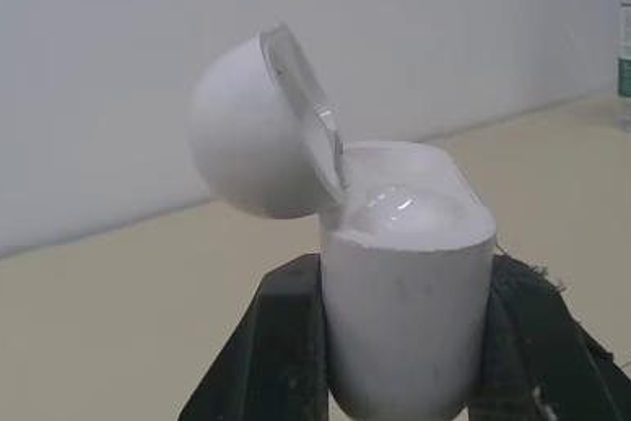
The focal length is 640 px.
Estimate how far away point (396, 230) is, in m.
0.07
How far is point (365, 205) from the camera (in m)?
0.07
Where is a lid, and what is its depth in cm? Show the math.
Pixel: (262, 129)
Edge pixels: (228, 52), (296, 214)
Span in the image = sqrt((296 - 228)**2 + (214 - 52)**2) = 176 px
Real span ~ 1.9 cm
Distance from the camera = focal length * real span / span in the image = 640 * 1.9 / 176 = 6.9 cm
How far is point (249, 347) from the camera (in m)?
0.07
